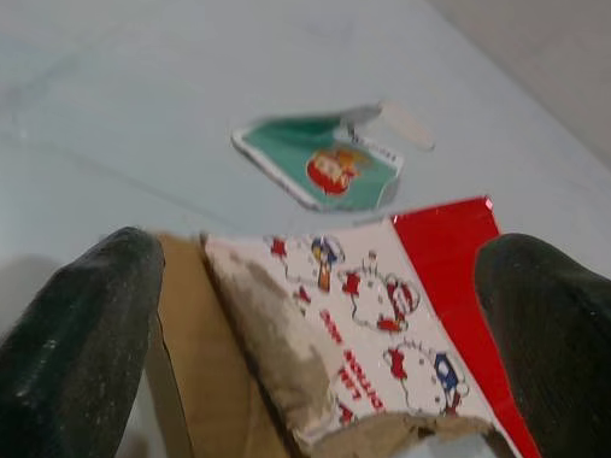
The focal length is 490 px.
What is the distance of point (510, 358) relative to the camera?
93 millimetres

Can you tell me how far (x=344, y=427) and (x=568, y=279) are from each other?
0.083 metres

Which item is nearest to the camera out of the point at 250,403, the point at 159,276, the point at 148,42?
the point at 159,276

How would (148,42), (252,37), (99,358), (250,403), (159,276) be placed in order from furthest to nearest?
1. (252,37)
2. (148,42)
3. (250,403)
4. (159,276)
5. (99,358)

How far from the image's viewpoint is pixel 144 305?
0.087 metres

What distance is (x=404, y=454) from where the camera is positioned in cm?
15.6

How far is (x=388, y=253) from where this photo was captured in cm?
20.7

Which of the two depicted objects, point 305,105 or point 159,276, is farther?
point 305,105

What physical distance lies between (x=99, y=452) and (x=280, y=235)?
0.418 ft

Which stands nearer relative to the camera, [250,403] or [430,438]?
[250,403]

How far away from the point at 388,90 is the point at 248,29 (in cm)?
11.3

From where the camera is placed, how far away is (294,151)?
0.756 ft

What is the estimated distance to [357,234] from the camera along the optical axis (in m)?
0.208

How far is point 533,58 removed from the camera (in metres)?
0.821

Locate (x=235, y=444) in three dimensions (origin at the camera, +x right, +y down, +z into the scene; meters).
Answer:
(-0.017, 0.051, 0.116)

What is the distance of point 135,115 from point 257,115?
66 millimetres

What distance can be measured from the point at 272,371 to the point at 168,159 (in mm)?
93

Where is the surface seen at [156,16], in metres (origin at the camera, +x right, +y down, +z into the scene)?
(-0.079, -0.112, 0.253)

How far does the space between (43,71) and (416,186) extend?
0.193m

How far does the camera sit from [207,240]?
0.515ft

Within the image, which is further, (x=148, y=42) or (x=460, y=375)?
(x=148, y=42)

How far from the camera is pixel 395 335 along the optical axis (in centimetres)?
18.1

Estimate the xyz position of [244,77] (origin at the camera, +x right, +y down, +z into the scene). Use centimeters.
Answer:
(-3.3, -8.0, 25.7)
